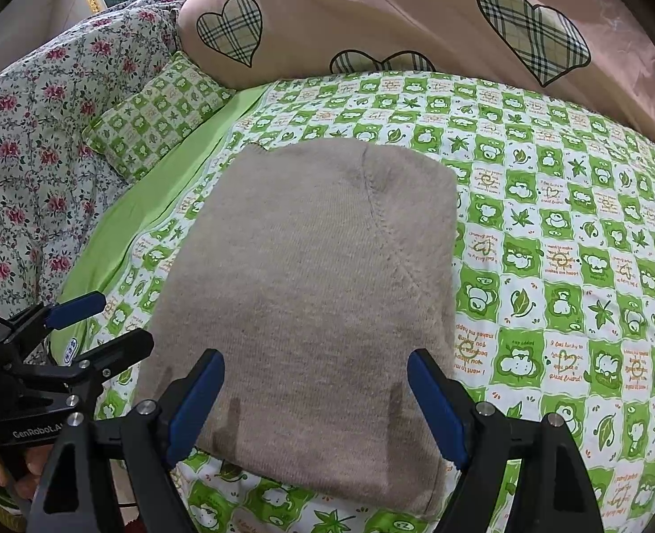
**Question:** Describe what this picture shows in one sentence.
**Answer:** A folded beige knit garment lies on green and white patterned bedding, with black gripper jaws with blue pads reaching in from the bottom of the view.

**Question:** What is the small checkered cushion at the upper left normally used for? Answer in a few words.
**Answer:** Resting the head

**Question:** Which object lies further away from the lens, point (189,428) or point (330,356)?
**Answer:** Point (330,356).

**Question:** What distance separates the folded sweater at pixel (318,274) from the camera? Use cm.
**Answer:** Around 17.3cm.

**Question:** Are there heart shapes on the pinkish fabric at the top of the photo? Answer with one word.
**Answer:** Yes

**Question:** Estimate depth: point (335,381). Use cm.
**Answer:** Around 14.4cm.

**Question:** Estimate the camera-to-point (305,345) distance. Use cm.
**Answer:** Around 15.3cm.

